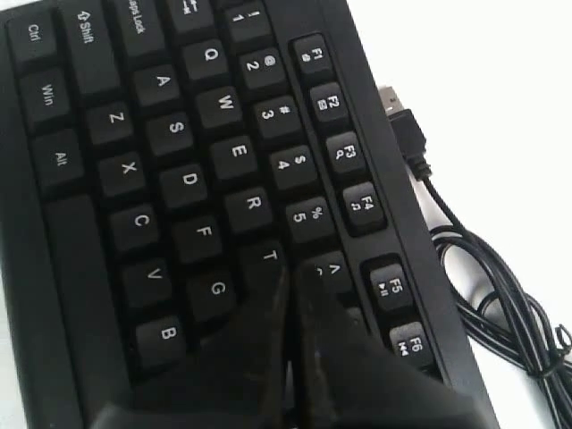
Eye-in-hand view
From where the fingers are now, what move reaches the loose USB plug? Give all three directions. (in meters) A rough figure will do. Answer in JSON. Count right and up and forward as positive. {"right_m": 0.05, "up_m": 0.04, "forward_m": 0.07}
